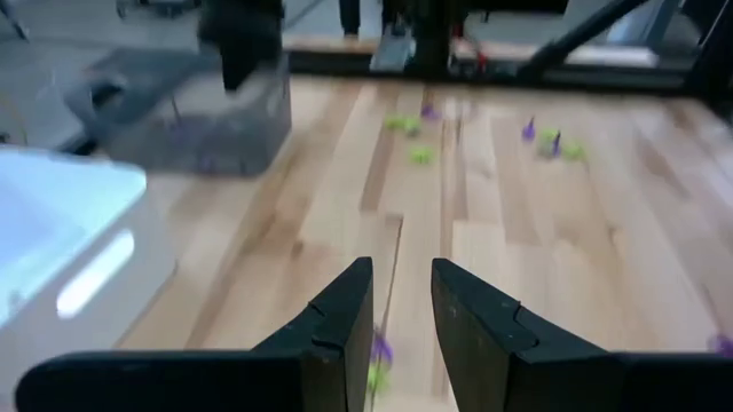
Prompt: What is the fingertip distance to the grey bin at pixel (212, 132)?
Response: 29.6 centimeters

